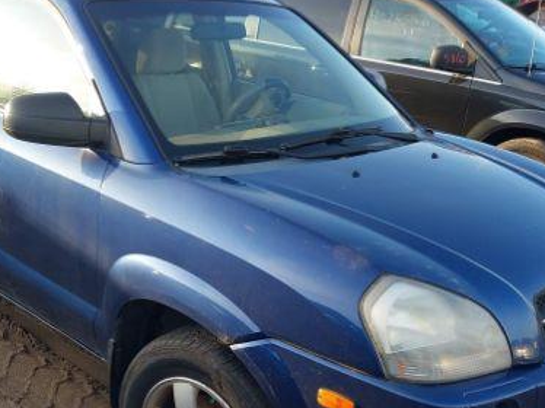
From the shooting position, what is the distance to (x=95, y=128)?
2.85 metres

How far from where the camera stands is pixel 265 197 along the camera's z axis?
2588 mm

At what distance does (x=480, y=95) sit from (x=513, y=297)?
13.8ft

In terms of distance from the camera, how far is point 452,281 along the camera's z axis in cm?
231

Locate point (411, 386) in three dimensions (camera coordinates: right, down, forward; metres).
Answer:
(0.38, 0.50, 2.20)

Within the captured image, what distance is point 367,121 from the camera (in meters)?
3.57

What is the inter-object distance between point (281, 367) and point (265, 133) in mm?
1149

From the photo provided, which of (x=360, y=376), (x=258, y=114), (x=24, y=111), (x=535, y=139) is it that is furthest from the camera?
(x=535, y=139)

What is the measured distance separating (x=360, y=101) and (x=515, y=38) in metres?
3.51

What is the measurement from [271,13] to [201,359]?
2031mm

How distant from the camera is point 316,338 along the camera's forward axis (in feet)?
7.41

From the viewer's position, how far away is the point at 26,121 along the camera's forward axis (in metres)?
2.78

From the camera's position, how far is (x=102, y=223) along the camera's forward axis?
283cm

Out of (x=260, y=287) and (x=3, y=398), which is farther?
(x=3, y=398)

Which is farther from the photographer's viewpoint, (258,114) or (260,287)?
(258,114)

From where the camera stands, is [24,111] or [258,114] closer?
[24,111]

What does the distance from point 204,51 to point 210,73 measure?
0.15 m

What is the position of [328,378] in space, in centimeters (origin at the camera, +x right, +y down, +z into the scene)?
(16, 49, 224)

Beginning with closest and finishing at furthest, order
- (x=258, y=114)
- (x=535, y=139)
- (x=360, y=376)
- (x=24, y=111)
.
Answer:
(x=360, y=376) < (x=24, y=111) < (x=258, y=114) < (x=535, y=139)

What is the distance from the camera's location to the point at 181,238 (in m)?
2.56

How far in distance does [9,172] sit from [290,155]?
1.15 m

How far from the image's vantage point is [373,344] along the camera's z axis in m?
2.21

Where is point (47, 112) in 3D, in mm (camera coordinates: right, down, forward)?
(-790, -319, 2793)
